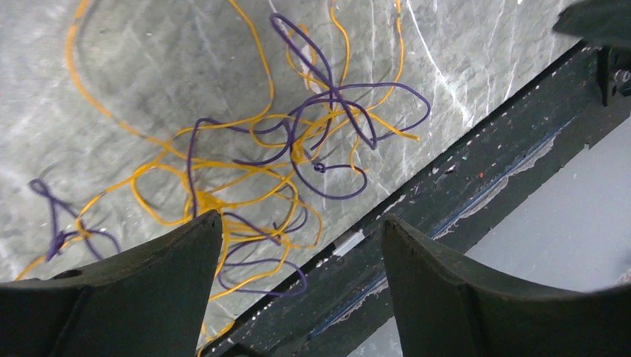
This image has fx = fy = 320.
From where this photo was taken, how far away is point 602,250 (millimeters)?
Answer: 481 mm
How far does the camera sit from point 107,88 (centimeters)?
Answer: 15.5 cm
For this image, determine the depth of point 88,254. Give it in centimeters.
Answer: 18.2 cm
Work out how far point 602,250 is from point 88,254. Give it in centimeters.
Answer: 64.2 cm
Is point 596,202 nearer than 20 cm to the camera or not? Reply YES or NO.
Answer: NO
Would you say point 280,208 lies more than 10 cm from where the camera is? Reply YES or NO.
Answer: YES
